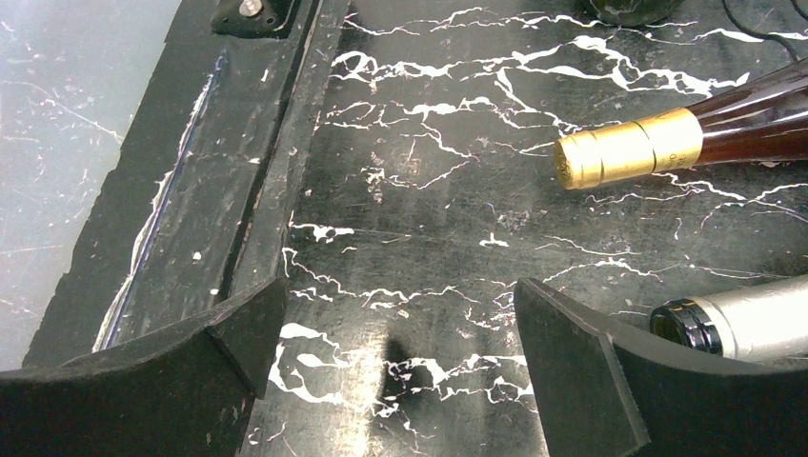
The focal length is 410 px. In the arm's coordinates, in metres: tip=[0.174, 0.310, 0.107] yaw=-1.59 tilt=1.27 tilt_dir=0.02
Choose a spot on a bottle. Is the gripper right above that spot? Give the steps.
Bottle: pixel (744, 126)
Spot straight below the gripper: (422, 327)
Error right in the picture ≈ 0.161 m
Error up in the picture ≈ 0.079 m
Picture right, in the arm's axes = (cos(yaw), sin(yaw)) = (cos(-1.59), sin(-1.59)) = (-0.019, -1.000)
Picture up, in the arm's axes = (-sin(yaw), cos(yaw)) = (1.000, -0.019)
Move = error right · picture right + error up · picture up = 0.161 · (-0.019, -1.000) + 0.079 · (1.000, -0.019) = (0.076, -0.163) m
New position = tip + move = (0.174, 0.310) + (0.076, -0.163) = (0.250, 0.147) m
Distance to move = √(0.076² + (-0.163)²) = 0.180 m
Lined up (within 0.02 m)? 0.180 ≥ 0.02, so no
